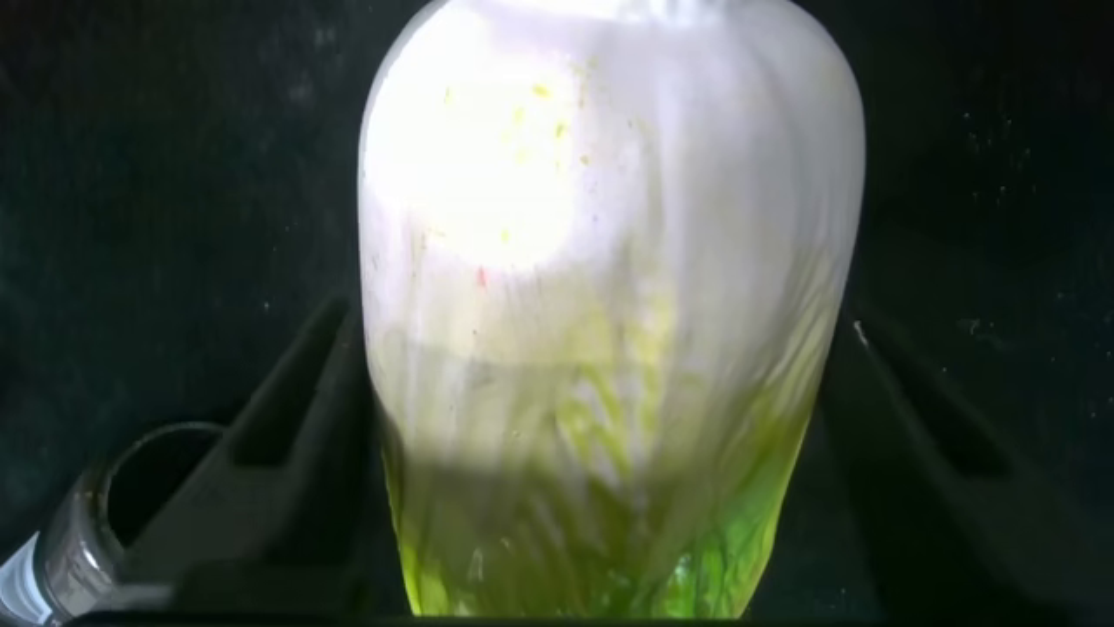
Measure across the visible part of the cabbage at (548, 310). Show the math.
Real size ≈ 7.5 cm
Endpoints: (364, 310), (838, 310)
Size in the image = 838 − 364 = 474 px
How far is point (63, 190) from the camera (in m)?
0.130
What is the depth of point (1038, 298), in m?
0.134
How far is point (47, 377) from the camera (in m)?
0.153
